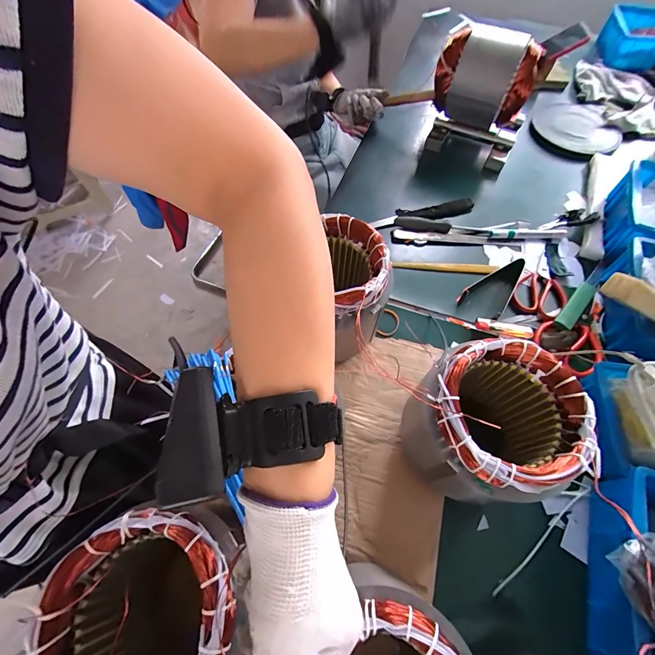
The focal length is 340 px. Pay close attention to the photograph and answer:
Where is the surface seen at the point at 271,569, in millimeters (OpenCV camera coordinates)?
(-27, 117, 163)

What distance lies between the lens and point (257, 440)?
0.17 metres

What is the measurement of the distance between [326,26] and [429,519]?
2.474 ft

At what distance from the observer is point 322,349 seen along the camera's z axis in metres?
0.18

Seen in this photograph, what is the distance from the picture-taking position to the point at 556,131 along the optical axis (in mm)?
858

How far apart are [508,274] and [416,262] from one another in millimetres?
161

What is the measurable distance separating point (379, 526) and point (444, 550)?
0.09 meters

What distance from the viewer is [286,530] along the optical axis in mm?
163

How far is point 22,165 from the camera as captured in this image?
0.15m

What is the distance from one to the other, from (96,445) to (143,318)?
1.22 meters

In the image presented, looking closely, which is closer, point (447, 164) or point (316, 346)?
point (316, 346)

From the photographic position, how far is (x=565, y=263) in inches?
25.15

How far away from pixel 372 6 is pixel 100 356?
669mm

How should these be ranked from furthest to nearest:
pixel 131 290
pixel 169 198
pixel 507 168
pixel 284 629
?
1. pixel 131 290
2. pixel 507 168
3. pixel 169 198
4. pixel 284 629

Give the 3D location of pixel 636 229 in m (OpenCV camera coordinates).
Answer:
(0.516, -0.163, 0.565)

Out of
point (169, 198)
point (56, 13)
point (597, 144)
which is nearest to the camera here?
point (56, 13)

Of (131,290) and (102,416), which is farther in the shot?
(131,290)

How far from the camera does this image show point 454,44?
63.6 centimetres

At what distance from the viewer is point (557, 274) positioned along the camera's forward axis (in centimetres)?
60.6

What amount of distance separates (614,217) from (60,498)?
94.2 cm

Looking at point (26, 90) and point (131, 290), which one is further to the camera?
point (131, 290)

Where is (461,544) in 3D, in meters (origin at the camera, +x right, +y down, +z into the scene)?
(0.160, 0.258, 0.402)

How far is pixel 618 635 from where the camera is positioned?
32.9cm
